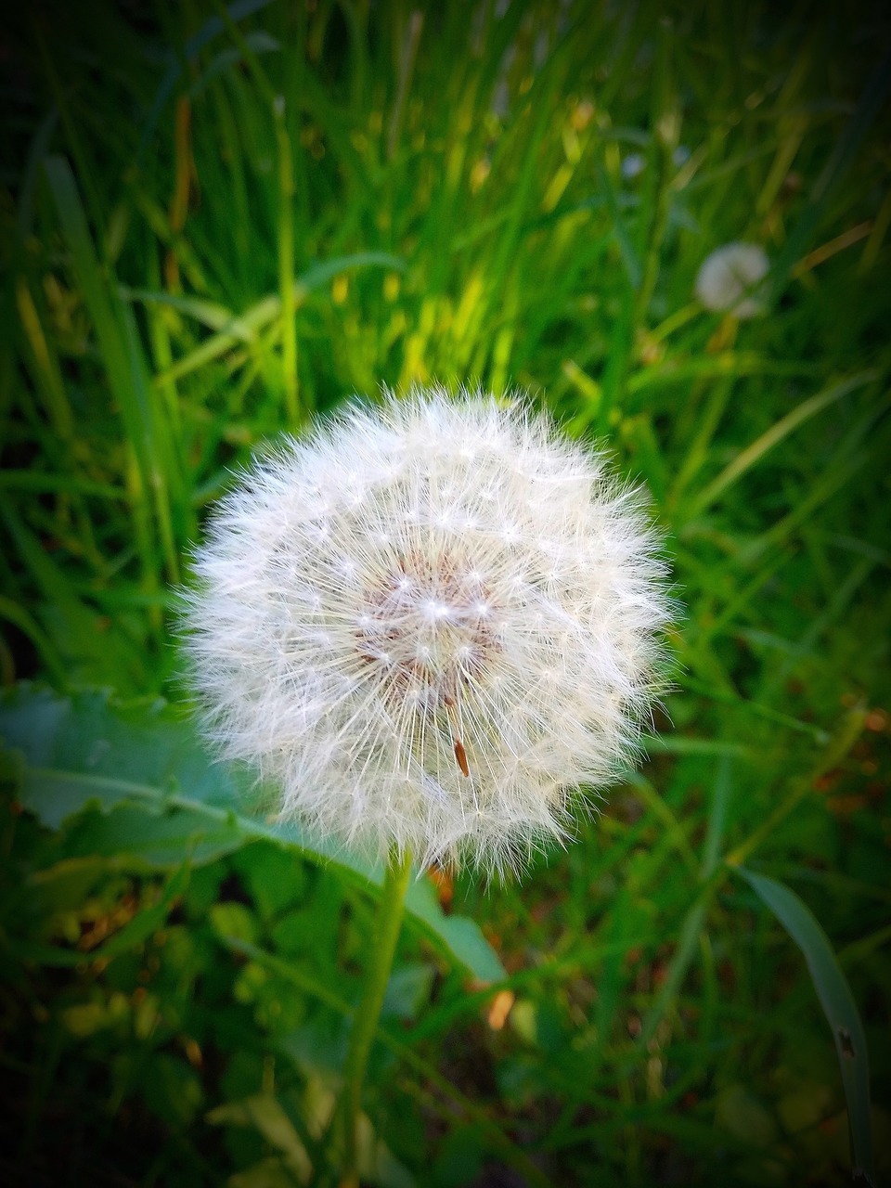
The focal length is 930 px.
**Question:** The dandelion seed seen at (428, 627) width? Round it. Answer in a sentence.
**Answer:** The real-world width of the dandelion seed seen at (428, 627) is close to 4 cm.

